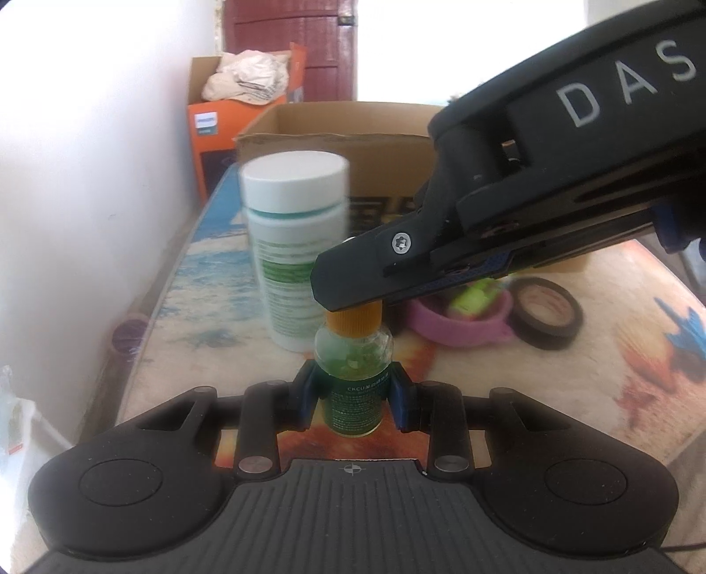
Question: How much distance separates the camera from the big bottle seen at (294, 247)? [inches] Reply in plain English.
Answer: In this image, the depth of the big bottle seen at (294, 247) is roughly 5.6 inches.

Question: How much distance separates the camera from the tape roll seen at (547, 314)? [inches] Reply in plain English.
Answer: In this image, the depth of the tape roll seen at (547, 314) is roughly 8.2 inches.

Question: How much distance separates the camera from the spot at (377, 129)? [inches] Reply in plain English.
Answer: In this image, the depth of the spot at (377, 129) is roughly 14.2 inches.

Question: How much distance separates the camera from the table seen at (574, 353)? [inches] Reply in plain English.
Answer: In this image, the depth of the table seen at (574, 353) is roughly 7.5 inches.

Question: How much distance separates the camera from the spot at (85, 210)? [inches] Reply in plain English.
Answer: In this image, the depth of the spot at (85, 210) is roughly 24.8 inches.

Question: How much distance separates the camera from the spot at (394, 538)? [inches] Reply in plain English.
Answer: In this image, the depth of the spot at (394, 538) is roughly 1.7 inches.

